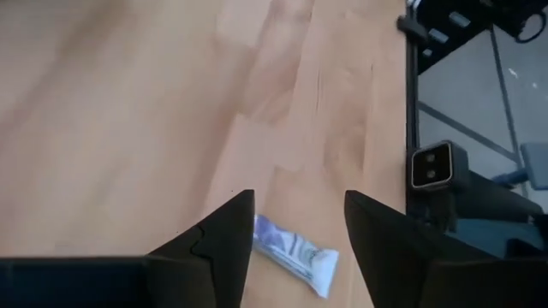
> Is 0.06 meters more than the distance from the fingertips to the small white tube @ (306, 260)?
no
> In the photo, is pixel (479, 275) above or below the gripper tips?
below
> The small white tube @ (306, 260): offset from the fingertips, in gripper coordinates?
right: 0.013 meters, then down: 0.090 meters, then forward: 0.073 meters
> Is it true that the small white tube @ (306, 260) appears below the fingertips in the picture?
yes
